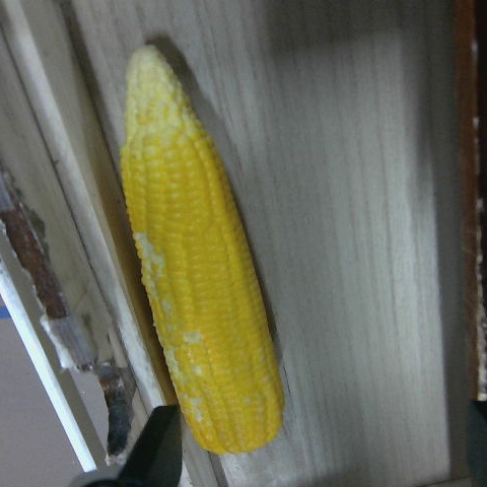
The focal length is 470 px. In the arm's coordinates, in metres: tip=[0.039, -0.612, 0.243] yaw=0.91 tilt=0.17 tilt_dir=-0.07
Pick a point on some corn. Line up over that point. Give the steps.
Corn: at (198, 276)
Spot straight below the gripper: (293, 317)
Error right in the picture: about -0.042 m
Error up in the picture: about 0.038 m
Picture right, in the arm's axes = (cos(yaw), sin(yaw)) = (cos(0.91), sin(0.91)) = (0.614, 0.790)
Picture up, in the arm's axes = (-sin(yaw), cos(yaw)) = (-0.790, 0.614)
Move = error right * picture right + error up * picture up = -0.042 * (0.614, 0.790) + 0.038 * (-0.790, 0.614) = (-0.056, -0.010) m
Goal = tip + move = (0.039, -0.612) + (-0.056, -0.010) = (-0.017, -0.622) m
Length of the move = sqrt((-0.056)^2 + (-0.010)^2) = 0.057 m
Lined up before moving (within 0.02 m)? 0.057 >= 0.02, so no
